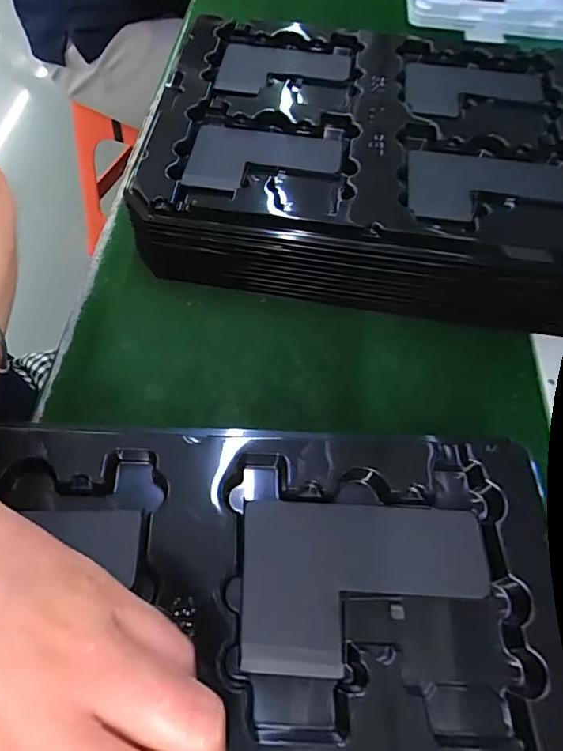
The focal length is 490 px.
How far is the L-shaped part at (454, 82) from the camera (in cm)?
35.4
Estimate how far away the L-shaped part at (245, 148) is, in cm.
31.6
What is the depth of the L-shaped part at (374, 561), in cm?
19.0
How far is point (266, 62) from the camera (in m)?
0.366
